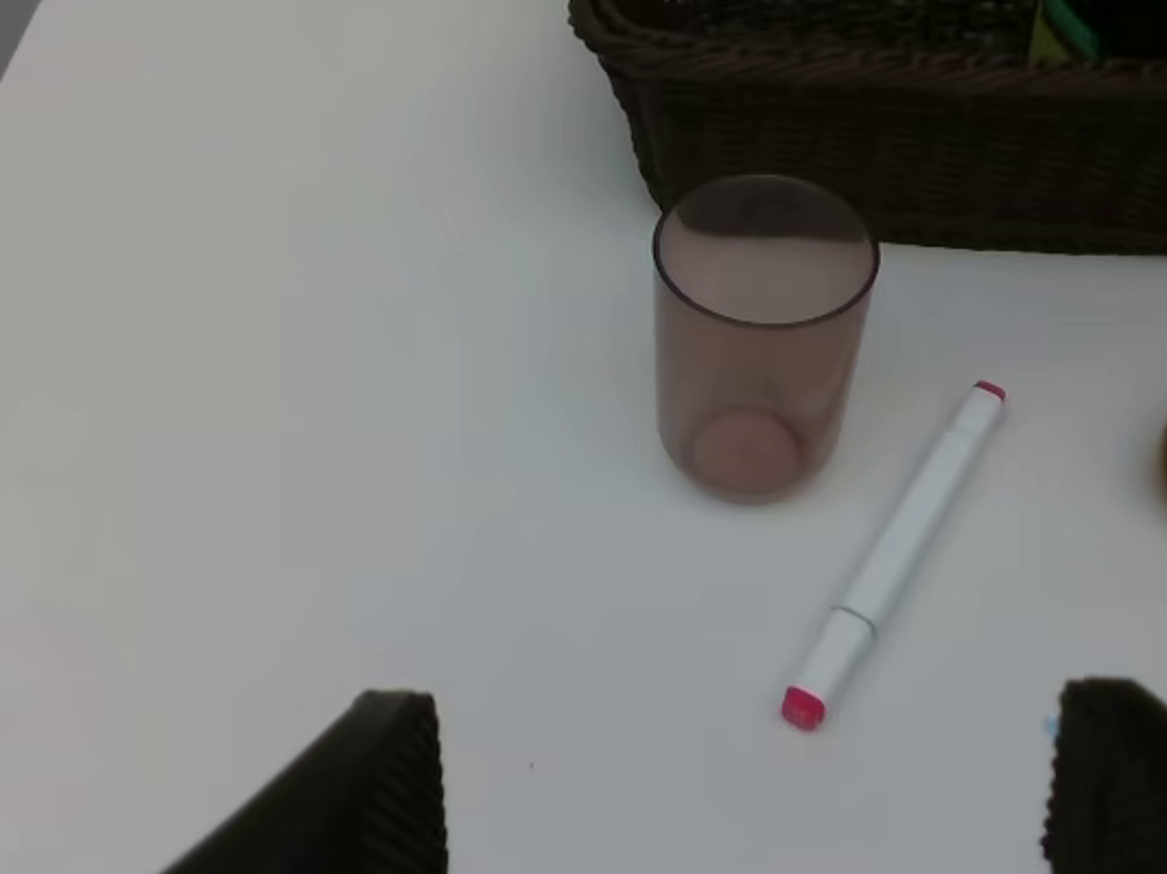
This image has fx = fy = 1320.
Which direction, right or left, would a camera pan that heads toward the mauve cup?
right
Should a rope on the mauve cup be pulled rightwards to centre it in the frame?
no
